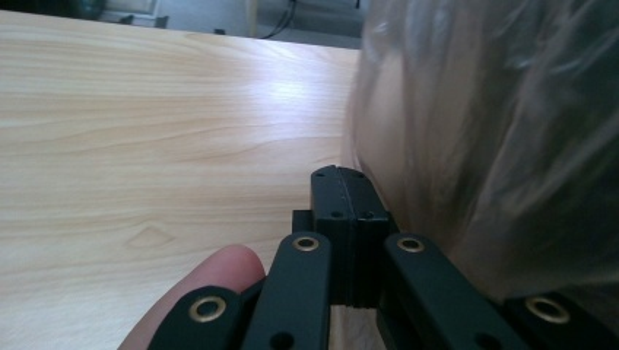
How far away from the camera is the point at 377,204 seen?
0.09 m

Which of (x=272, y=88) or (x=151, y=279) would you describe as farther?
(x=272, y=88)

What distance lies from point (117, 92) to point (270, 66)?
11.5cm

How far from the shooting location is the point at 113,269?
0.14 meters

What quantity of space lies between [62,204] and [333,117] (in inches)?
6.85

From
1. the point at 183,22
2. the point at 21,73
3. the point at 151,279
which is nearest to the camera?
the point at 151,279

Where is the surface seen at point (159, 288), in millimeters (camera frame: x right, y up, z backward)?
(-67, -51, -141)

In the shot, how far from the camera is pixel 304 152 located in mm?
211

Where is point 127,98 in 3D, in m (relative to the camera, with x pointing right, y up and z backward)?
(-0.119, 0.050, -0.206)

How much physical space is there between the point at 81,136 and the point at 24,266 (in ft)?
0.25

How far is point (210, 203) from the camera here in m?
0.17

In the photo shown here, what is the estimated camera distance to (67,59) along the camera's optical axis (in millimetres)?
217

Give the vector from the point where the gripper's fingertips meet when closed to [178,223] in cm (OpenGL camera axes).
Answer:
(-7.7, -1.8, -4.8)

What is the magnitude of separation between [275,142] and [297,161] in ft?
0.07

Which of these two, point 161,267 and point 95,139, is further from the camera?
point 95,139

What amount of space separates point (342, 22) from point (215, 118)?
5.648ft

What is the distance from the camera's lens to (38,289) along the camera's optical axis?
0.13m

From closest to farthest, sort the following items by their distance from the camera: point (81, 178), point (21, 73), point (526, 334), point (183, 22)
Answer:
point (526, 334)
point (81, 178)
point (21, 73)
point (183, 22)

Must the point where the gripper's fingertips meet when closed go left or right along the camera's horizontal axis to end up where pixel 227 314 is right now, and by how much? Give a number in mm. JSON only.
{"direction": "left", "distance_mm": 24}

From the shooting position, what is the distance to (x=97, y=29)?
0.798ft

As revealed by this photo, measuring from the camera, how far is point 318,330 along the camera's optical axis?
0.05 metres

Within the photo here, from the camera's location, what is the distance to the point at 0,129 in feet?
0.57

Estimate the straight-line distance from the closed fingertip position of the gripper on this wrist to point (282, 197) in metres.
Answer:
0.08

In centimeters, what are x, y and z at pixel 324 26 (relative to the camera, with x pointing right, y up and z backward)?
(7.9, 77.2, -164.3)

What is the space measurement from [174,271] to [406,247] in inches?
4.59

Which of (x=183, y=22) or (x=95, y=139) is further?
(x=183, y=22)

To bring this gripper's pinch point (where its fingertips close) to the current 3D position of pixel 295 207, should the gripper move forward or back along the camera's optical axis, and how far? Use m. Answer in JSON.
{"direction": "forward", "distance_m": 0.070}
